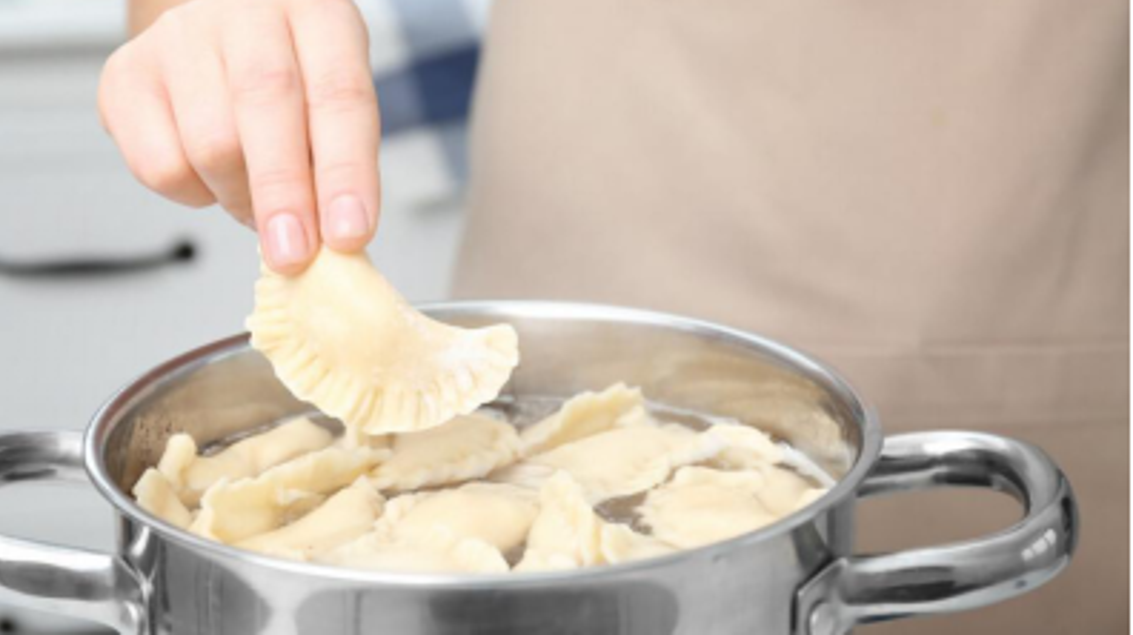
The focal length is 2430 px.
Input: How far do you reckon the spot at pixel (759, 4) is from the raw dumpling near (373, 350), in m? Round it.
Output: 0.40 m.
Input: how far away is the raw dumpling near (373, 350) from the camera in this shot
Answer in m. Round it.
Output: 0.72 m.
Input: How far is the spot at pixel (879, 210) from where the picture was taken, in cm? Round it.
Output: 106 cm.
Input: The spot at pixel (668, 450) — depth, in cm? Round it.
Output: 77 cm.
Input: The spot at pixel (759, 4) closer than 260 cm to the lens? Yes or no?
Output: Yes.
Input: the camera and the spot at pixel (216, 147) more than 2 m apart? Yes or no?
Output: No.
